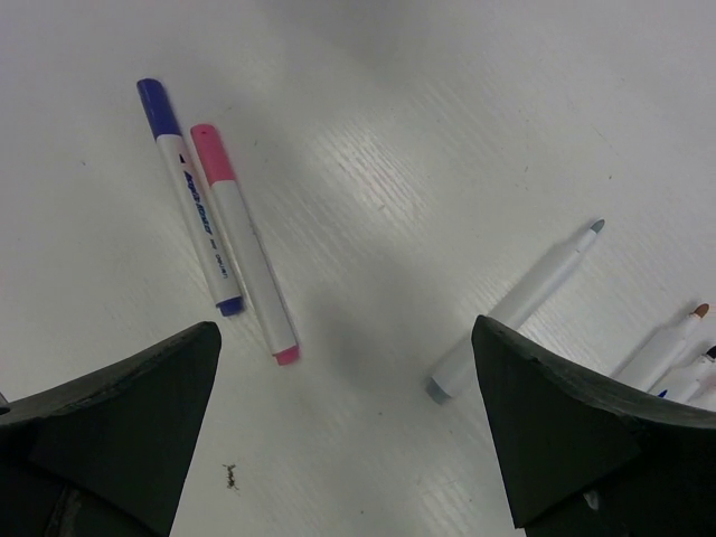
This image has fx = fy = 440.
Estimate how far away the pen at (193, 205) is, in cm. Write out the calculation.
Real size: about 12.3 cm
Opposite edges: (146, 78), (233, 313)
Size in the image = sqrt((233 - 146)^2 + (313 - 78)^2) = 251 px
Depth = focal length * real size / size in the image = 440 * 12.3 / 251 = 21.6 cm
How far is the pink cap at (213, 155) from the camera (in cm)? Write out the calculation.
Real size: about 2.9 cm
Opposite edges: (202, 124), (222, 180)
Size in the image = sqrt((222 - 202)^2 + (180 - 124)^2) = 59 px
Depth = focal length * real size / size in the image = 440 * 2.9 / 59 = 21.6 cm
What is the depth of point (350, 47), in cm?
21.2
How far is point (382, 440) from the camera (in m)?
0.211
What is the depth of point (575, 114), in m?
0.203
